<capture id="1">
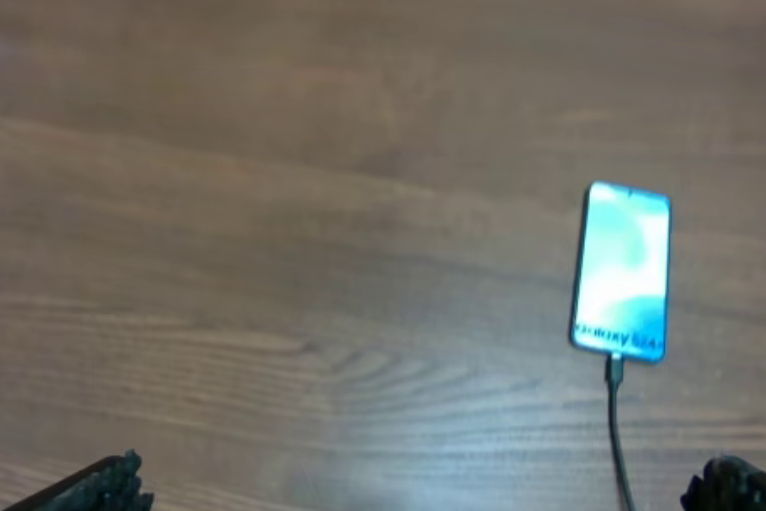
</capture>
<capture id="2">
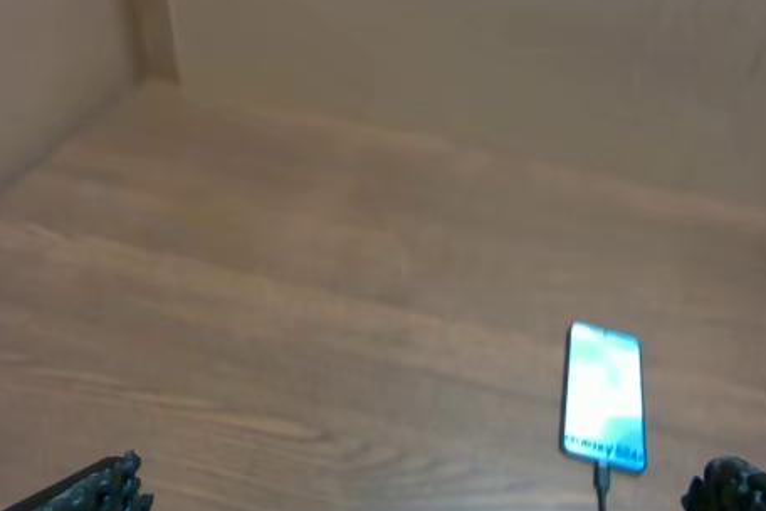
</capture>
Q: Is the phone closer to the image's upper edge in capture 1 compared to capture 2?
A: yes
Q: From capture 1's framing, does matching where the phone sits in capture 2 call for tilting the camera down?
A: no
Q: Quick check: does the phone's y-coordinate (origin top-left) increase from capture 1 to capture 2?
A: yes
